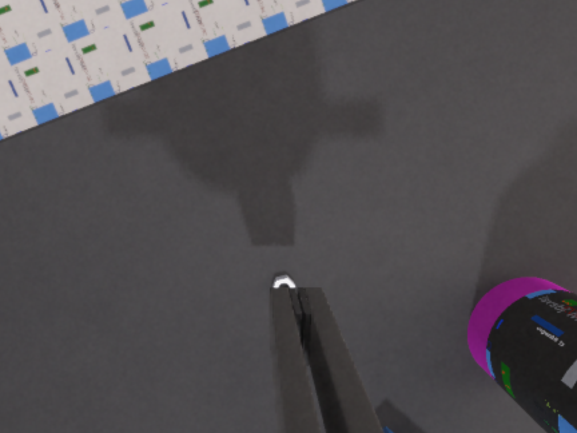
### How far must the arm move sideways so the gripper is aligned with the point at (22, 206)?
Left by 0.128 m.

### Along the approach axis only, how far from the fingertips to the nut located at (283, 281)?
0.041 m.

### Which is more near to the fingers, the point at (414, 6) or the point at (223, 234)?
The point at (223, 234).

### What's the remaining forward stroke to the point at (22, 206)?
0.046 m.

